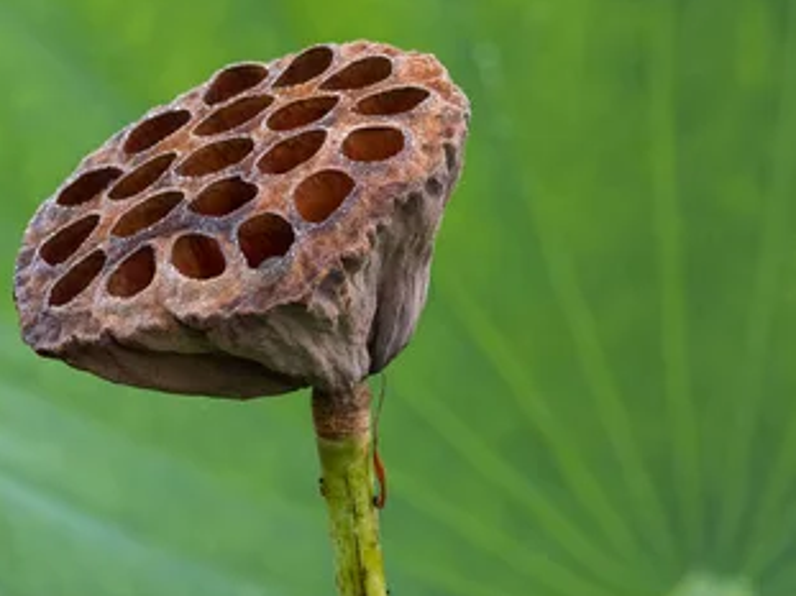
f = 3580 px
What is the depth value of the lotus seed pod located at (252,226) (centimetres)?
About 68.1 cm.
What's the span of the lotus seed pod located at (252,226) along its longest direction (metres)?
About 0.094 m.
